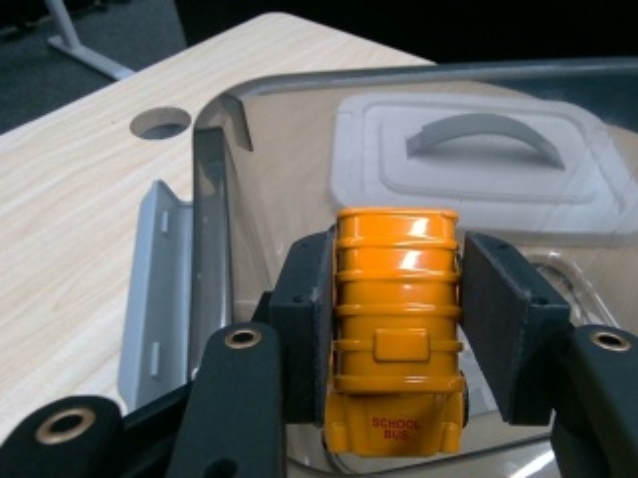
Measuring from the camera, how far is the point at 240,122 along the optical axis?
0.172 metres

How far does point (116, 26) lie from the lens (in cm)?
215.8

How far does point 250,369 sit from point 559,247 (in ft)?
0.926

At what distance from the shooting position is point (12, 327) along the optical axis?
9.86 inches

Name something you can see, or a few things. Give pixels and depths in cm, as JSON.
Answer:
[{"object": "orange toy school bus", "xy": [397, 329], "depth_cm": 9.3}]

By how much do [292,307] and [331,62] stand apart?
0.431 metres

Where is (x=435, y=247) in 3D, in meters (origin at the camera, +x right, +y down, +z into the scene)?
(0.028, 0.002, 0.100)

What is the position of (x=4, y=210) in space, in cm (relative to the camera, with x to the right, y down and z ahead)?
(-21.2, -2.0, 31.4)

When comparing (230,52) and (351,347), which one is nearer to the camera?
(351,347)

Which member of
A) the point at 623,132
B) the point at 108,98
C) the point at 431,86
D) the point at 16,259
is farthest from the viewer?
the point at 108,98

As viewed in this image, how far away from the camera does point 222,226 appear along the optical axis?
0.128m

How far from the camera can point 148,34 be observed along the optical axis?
210.9 centimetres

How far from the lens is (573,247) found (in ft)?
0.931

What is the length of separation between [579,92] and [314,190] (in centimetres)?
13.9

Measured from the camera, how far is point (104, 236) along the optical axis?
29.6 centimetres

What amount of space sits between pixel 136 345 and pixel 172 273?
31 millimetres

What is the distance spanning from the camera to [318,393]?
0.255 feet

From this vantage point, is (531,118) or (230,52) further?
(230,52)
